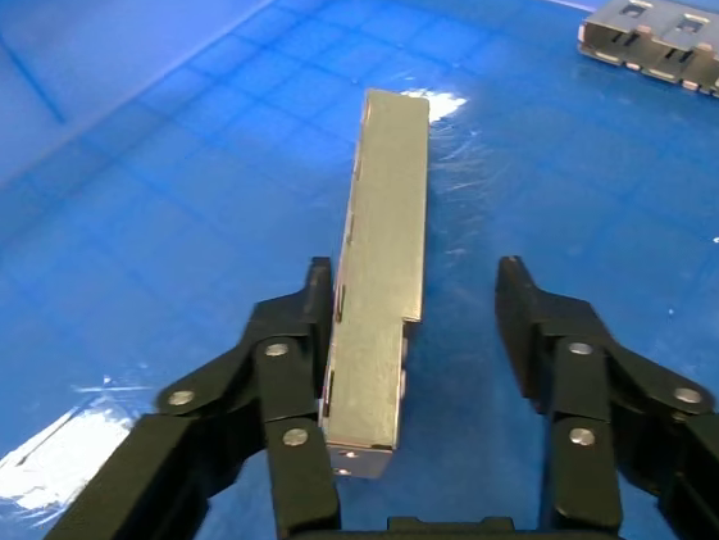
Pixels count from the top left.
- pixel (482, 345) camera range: 6.9 in.
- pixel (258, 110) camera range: 10.1 in.
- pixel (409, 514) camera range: 5.9 in.
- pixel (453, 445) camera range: 6.3 in.
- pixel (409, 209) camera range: 6.7 in.
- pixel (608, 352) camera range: 4.6 in.
